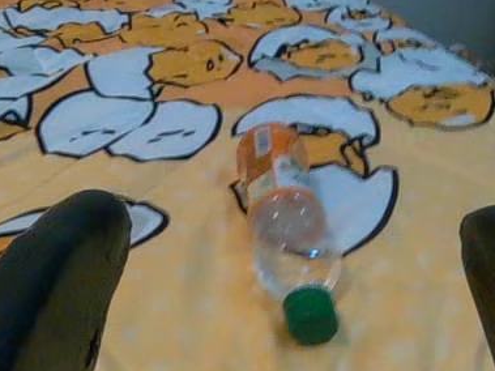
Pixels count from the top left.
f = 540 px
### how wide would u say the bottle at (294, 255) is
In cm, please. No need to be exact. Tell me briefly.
Close to 5 cm.

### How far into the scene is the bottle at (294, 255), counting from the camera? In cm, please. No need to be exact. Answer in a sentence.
I'd estimate 36 cm.

